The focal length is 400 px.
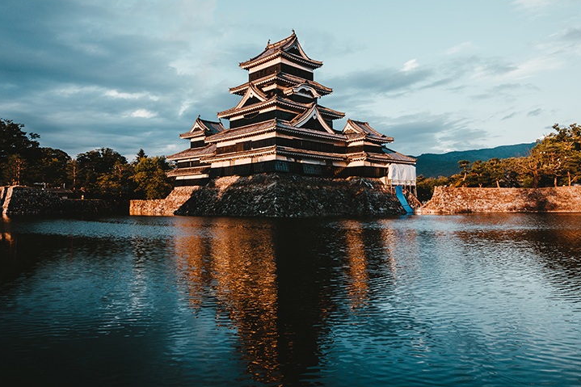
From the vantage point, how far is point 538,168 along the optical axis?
58631 millimetres

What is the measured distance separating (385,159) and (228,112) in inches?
874

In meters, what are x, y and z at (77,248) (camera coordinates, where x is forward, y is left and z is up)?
(18.02, 9.42, -2.43)

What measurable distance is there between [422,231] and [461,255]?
32.9 feet

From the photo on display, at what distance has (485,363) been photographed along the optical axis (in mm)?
5483

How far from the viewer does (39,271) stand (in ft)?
41.3

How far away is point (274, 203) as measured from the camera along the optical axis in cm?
4139

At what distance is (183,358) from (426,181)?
77212 millimetres

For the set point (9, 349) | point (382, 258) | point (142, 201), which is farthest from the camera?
point (142, 201)

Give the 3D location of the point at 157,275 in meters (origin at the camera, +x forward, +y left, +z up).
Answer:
(11.85, 3.87, -2.38)

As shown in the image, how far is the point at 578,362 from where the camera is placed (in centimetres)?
548

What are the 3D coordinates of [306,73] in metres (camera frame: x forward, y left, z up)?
(57.61, -2.38, 17.51)

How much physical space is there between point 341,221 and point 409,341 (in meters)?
28.2

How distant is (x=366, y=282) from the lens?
10670 millimetres

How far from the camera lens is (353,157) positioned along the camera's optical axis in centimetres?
5210

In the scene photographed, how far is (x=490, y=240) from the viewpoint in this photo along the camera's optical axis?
2018 centimetres

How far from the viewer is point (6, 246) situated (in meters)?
18.6

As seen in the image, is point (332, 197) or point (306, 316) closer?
point (306, 316)

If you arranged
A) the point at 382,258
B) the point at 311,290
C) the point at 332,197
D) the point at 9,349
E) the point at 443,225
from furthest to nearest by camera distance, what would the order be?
the point at 332,197, the point at 443,225, the point at 382,258, the point at 311,290, the point at 9,349

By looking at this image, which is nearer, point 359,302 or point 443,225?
point 359,302

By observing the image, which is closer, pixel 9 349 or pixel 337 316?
pixel 9 349

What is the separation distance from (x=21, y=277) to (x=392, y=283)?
408 inches

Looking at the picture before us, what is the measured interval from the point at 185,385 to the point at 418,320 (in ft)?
14.6
